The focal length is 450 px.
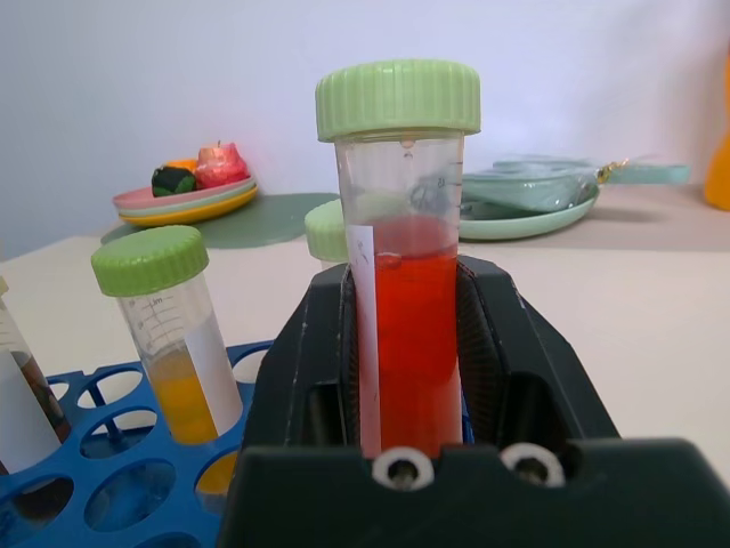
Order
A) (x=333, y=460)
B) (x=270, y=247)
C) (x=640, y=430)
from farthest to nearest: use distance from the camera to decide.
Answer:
(x=270, y=247), (x=640, y=430), (x=333, y=460)

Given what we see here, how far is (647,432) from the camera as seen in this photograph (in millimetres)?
184

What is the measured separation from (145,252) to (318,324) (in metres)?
0.080

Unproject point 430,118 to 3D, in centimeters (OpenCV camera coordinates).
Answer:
(1.2, -2.6, 7.7)

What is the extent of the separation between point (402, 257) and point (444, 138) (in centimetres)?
2.3

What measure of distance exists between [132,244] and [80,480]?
0.246 ft

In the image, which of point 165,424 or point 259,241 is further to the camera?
point 259,241

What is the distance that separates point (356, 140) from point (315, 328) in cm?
3.5

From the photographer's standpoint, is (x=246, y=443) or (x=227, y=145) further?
(x=227, y=145)

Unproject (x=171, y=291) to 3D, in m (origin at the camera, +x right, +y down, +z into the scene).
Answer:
(-0.056, 0.006, 0.133)

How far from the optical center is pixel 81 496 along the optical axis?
0.431 ft

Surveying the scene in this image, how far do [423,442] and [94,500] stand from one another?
10.6 centimetres

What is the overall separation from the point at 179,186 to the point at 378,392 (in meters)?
0.601

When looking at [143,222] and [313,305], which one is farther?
[143,222]

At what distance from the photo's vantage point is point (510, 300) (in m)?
0.078

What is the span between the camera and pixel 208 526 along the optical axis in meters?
0.115

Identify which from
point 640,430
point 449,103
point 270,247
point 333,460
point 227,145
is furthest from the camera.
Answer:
point 227,145

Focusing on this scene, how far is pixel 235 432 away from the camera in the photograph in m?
0.150

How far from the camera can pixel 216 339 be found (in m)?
0.147

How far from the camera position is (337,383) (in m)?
0.065

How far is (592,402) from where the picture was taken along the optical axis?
0.205ft

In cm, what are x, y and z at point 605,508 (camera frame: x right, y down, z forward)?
(2.7, 2.6, 4.9)

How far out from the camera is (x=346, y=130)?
0.080m
